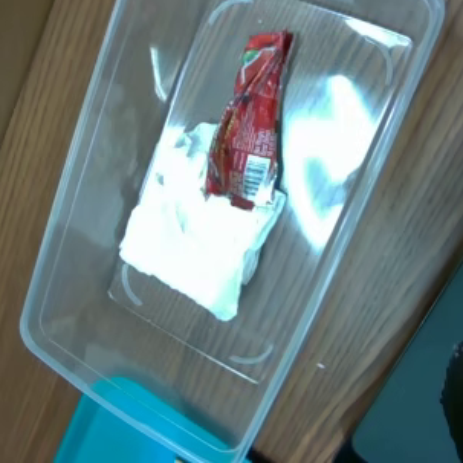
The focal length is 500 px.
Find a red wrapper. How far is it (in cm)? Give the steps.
Position in the image: (242, 174)
Edges: (237, 206), (264, 33)
Size in pixels = √((264 − 237)² + (206 − 33)²) = 175 px
True size ≈ 12.9 cm
Depth = focal length × true size ÷ size in pixels = 500 × 12.9 ÷ 175 = 36.9 cm
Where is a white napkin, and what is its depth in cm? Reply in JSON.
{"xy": [194, 239], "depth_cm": 38.9}
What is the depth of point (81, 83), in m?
0.446
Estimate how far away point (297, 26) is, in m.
0.368
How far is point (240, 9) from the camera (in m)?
0.383
